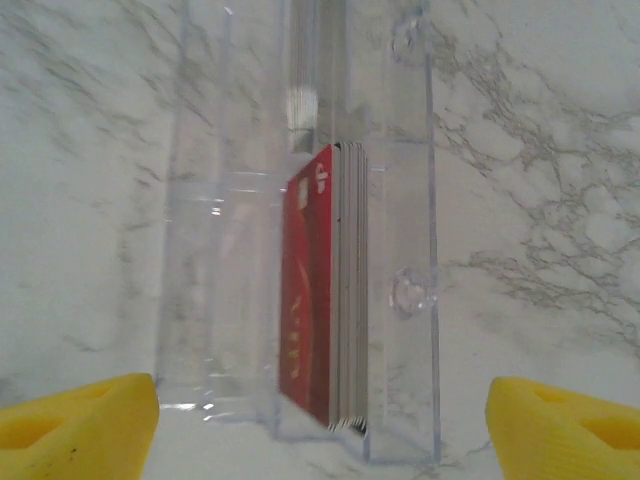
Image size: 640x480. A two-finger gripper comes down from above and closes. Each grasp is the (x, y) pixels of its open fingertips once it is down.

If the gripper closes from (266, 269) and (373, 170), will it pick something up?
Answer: No

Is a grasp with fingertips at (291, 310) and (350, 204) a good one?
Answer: No

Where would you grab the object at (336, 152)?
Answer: [[267, 285], [374, 287]]

